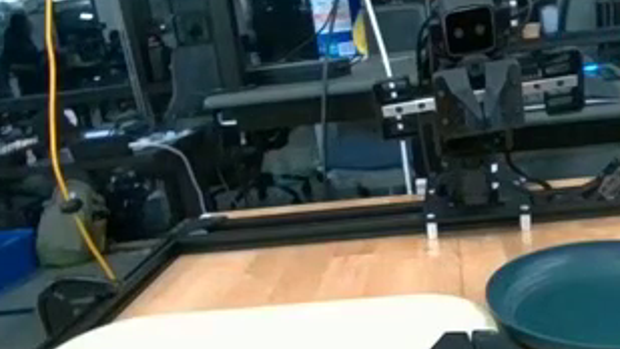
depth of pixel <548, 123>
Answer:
1025 millimetres
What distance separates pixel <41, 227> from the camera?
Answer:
3785 millimetres
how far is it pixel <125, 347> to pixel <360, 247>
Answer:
290 millimetres
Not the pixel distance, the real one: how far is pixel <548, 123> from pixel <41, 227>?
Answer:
3335 millimetres
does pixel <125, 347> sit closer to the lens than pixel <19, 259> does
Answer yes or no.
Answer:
yes
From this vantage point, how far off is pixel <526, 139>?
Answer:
1043 millimetres
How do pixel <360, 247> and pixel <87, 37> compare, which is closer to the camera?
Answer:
pixel <360, 247>
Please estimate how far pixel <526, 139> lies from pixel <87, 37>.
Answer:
3341 millimetres
